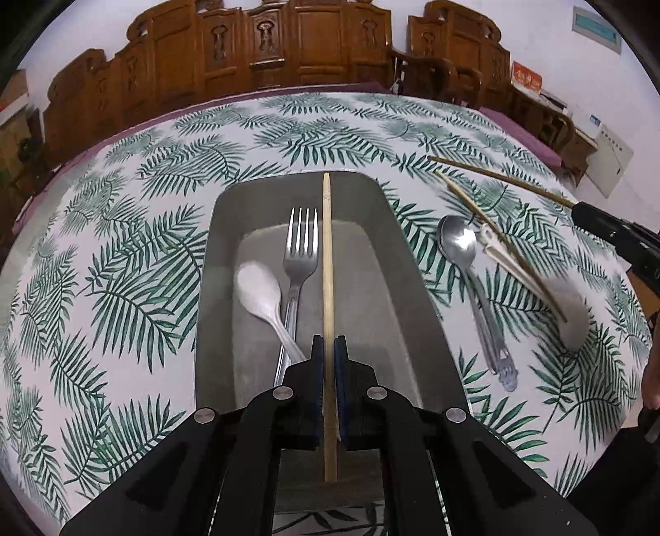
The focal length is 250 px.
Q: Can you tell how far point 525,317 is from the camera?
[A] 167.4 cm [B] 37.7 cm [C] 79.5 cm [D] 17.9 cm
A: D
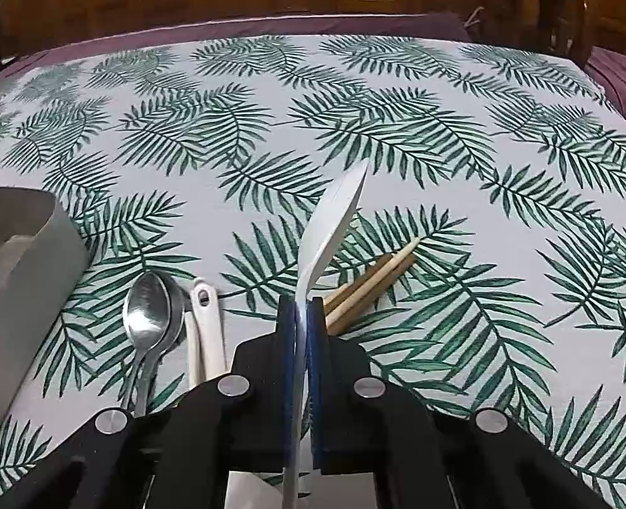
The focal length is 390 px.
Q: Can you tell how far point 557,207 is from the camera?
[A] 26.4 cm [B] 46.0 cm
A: A
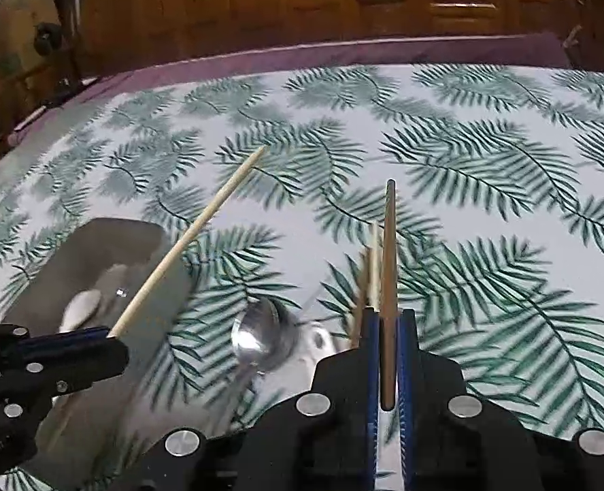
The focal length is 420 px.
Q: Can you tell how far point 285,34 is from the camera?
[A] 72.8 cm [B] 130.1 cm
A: B
